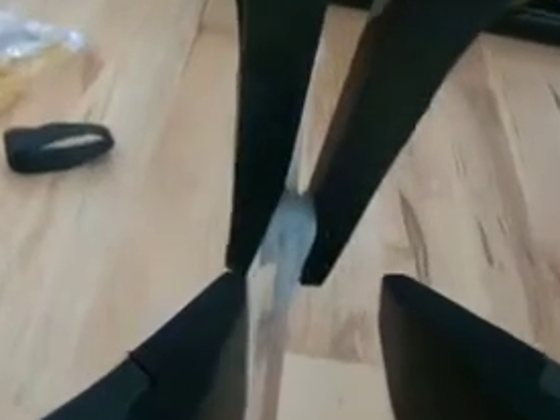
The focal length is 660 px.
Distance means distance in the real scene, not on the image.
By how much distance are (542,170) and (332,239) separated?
35.8 cm

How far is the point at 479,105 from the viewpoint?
47.4cm

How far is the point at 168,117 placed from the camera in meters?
0.405

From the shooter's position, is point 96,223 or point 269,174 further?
point 96,223

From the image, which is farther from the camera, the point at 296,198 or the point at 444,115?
the point at 444,115

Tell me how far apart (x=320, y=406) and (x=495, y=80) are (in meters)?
0.326

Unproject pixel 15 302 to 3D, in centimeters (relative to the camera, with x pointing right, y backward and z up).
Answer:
(-11.7, -28.9, -4.1)

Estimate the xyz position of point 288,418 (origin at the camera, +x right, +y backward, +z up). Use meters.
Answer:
(0.003, -0.271, -0.085)

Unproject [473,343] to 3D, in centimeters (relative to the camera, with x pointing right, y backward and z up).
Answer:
(2.3, -8.0, -1.6)

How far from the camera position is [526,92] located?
497 millimetres

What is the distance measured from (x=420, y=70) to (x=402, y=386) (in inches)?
1.87

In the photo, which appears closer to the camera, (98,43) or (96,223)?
(96,223)

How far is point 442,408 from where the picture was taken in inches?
3.15

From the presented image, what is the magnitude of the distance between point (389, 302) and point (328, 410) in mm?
190

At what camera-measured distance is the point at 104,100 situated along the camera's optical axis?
1.335 feet

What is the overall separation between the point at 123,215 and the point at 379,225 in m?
0.138

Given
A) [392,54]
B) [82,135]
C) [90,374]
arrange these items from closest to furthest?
[392,54], [90,374], [82,135]

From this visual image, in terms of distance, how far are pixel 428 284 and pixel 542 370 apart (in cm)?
27.1

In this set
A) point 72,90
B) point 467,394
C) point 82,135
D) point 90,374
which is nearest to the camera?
point 467,394

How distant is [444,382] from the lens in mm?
79

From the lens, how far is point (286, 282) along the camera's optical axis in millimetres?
112

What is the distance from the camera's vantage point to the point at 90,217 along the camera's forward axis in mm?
333

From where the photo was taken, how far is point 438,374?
0.081 m
